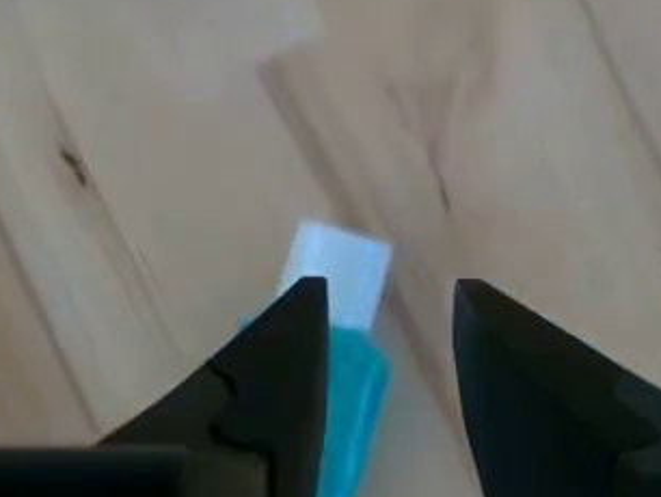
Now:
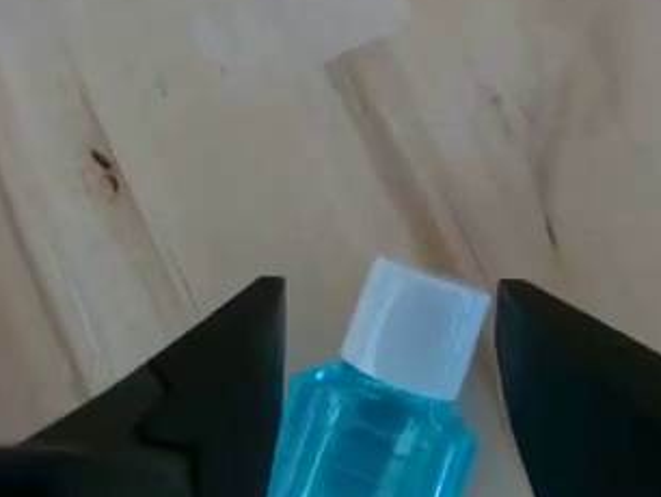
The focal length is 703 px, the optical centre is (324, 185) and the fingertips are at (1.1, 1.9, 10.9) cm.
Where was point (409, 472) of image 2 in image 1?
[338, 400]
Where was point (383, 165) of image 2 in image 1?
[306, 149]
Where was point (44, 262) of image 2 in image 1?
[23, 249]
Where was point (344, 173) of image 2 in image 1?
[274, 158]
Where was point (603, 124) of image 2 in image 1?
[481, 108]
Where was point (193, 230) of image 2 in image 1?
[150, 213]
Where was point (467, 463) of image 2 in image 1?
[380, 392]
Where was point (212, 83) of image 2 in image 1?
[161, 88]
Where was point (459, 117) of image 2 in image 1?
[364, 107]
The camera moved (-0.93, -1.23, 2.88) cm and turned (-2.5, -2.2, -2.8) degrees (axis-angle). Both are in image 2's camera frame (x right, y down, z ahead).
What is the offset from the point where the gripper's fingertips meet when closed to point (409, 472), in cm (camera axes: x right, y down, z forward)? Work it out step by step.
In image 1: (338, 400)
Lens distortion: small
Without the rotation = (338, 400) rotated by (2.5, 2.2, 2.8) degrees = (355, 368)
Parallax in y = 368 − 472 = -104 px
Pixels from centre = 368 − 185 = 183 px
Depth = (focal length × move down − pixels from centre × move ahead) / parallax = (703 × (-1.23) − 183 × 2.88) / (-104) = (-864.69 − 527.04) / (-104) = -1391.73 / (-104) = 13.4 cm
Right of the camera = (x − centre x) × depth / focal length = (409 − 324) × 13.4 / 703 = 1.6 cm
Down from the camera = (y − centre y) × depth / focal length = (472 − 185) × 13.4 / 703 = 5.5 cm
Offset = (right, down, depth) − fingertips = (1.6, 5.5, 13.4) − (1.1, 1.9, 10.9) = (0.5, 3.6, 2.5) cm
Between the fingers? no
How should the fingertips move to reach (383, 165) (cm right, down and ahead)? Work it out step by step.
In image 1: (306, 149)
Lens distortion: small
Without the rotation = (306, 149) rotated by (2.5, 2.2, 2.8) degrees = (336, 118)
Parallax in x = 336 − 383 = -47 px
Pixels from centre = 336 − 324 = 12 px
Depth = (focal length × move right − pixels from centre × move ahead) / parallax = (703 × (-0.93) − 12 × 2.88) / (-47) = (-653.79 − 34.56) / (-47) = -688.35 / (-47) = 14.6 cm
Right of the camera = (x − centre x) × depth / focal length = (383 − 324) × 14.6 / 703 = 1.2 cm
Down from the camera = (y − centre y) × depth / focal length = (165 − 185) × 14.6 / 703 = -0.4 cm
Offset = (right, down, depth) − fingertips = (1.2, -0.4, 14.6) − (1.1, 1.9, 10.9) = (0.1, -2.3, 3.7) cm
Between the fingers? no
